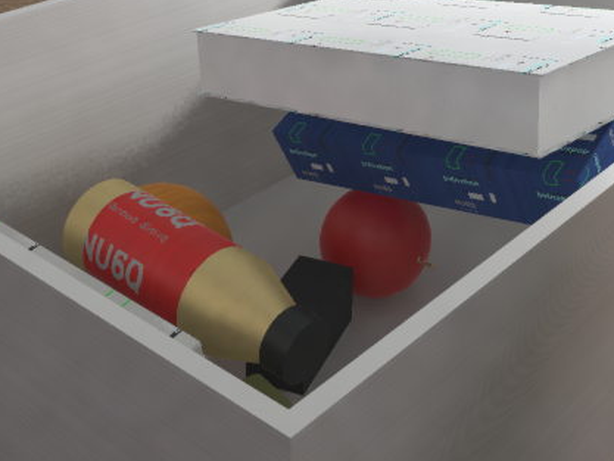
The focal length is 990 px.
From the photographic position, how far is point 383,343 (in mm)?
256

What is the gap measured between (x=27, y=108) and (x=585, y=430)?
0.306m

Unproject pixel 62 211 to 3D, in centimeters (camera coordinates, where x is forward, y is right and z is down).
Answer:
(53.9, -13.3, -1.0)

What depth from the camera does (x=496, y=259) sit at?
290 mm

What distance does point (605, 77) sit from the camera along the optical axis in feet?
1.404

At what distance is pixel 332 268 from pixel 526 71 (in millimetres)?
175

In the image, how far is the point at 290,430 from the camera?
229 millimetres

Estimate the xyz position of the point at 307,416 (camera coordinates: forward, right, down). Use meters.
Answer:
(0.233, 0.000, 0.043)

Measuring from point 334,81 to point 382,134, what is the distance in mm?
58

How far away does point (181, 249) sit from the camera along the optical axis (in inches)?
16.58

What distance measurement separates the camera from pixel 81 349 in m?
0.280

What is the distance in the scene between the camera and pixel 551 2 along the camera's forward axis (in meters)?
0.577

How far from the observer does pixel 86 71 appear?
51.7cm

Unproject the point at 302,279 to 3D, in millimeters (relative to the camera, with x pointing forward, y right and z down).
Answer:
(514, -2, 25)

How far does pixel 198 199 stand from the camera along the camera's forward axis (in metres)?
0.513
